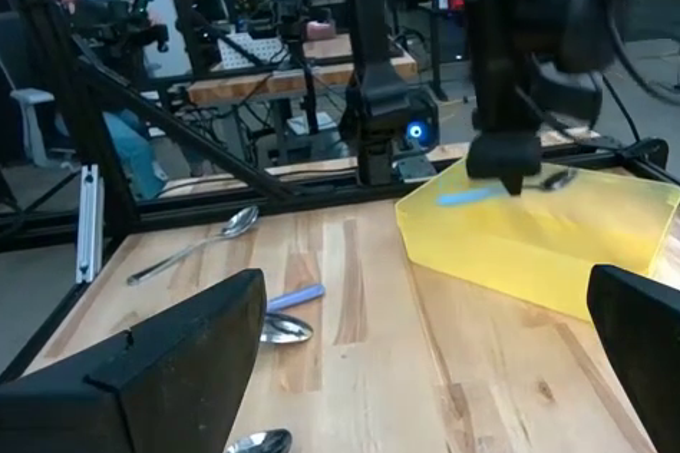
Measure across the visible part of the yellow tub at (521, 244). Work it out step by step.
Real size ≈ 27.5 cm
Edges: (396, 205), (656, 257)
Size in the image = √((656 − 396)² + (257 − 205)²) = 265 px
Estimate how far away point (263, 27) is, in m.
1.668
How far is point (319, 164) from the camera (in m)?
0.808
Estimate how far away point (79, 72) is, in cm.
54.8
